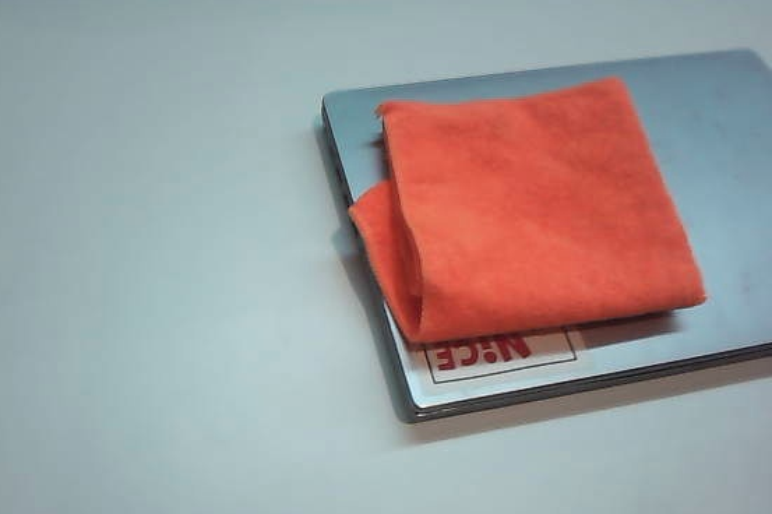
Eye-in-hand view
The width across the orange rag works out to 175 mm.
